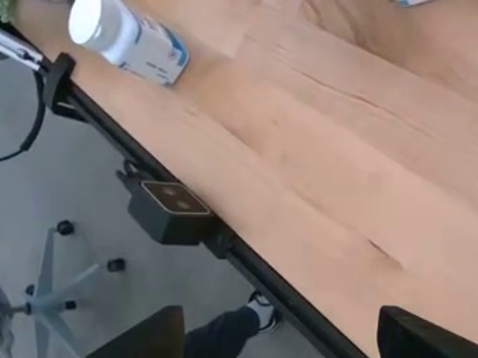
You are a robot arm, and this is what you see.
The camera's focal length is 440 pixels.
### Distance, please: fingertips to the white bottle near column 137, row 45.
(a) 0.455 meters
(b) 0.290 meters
b

